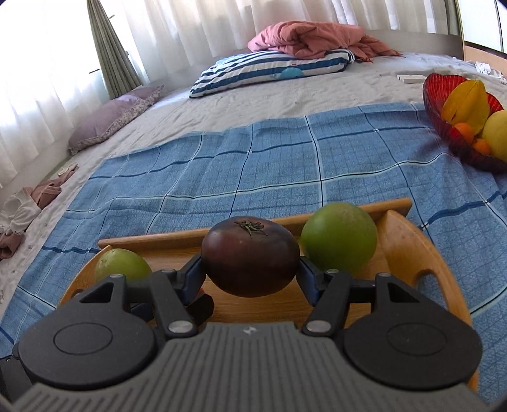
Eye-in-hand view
1. If the arm picks up objects in order from the right of the image to the left, which does it grab first, the dark purple tomato at (250,255) or the green fruit at (339,239)?
the green fruit
2. Would you be wrong to say the green fruit at (339,239) is in neither the centre nor the right of the picture?
yes
